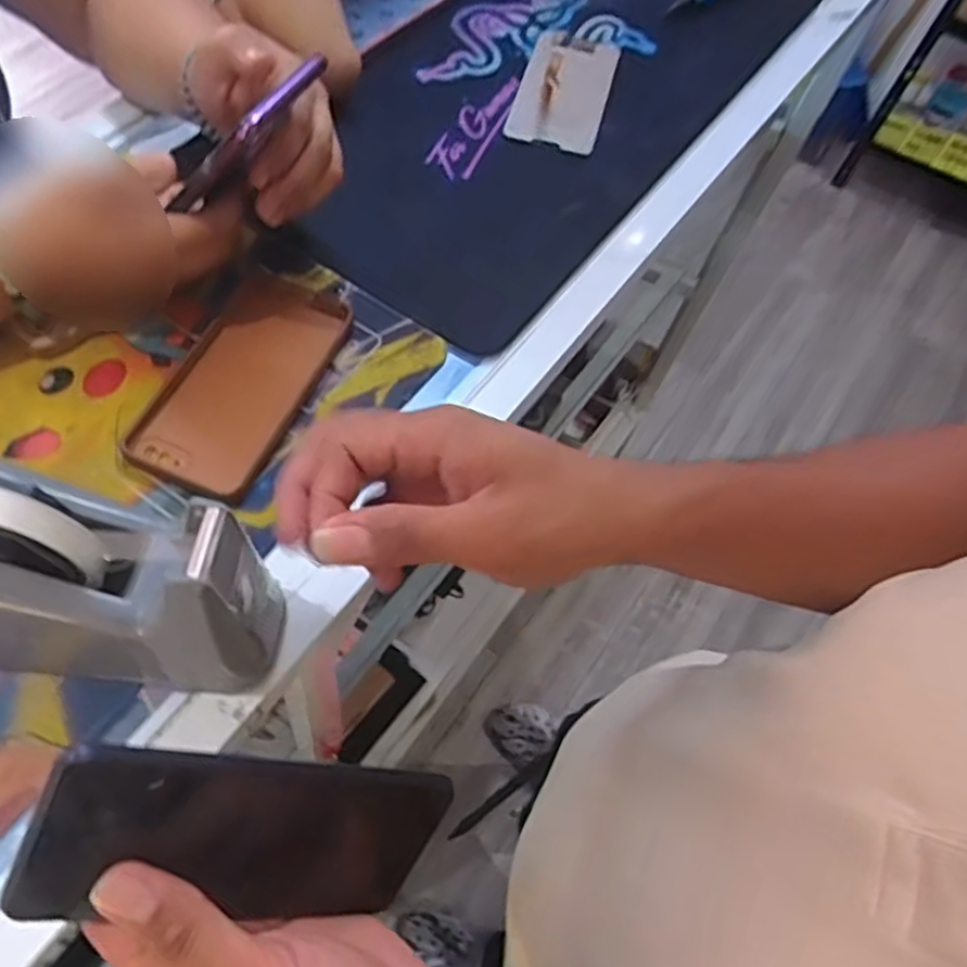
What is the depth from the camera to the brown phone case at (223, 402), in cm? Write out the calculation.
Edges: (321, 291), (175, 486)
True span parallel to the image plane ≈ 14.6 cm
Span in pixels = √((321 - 175)² + (486 - 291)²) = 244 px
Focal length ≈ 760 px
Distance = focal length × true span / span in pixels = 760 × 14.6 / 244 = 45.5 cm
